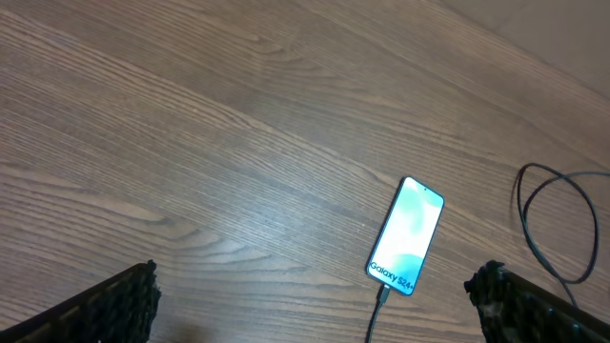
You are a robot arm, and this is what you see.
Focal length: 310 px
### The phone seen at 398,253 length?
around 15.4 centimeters

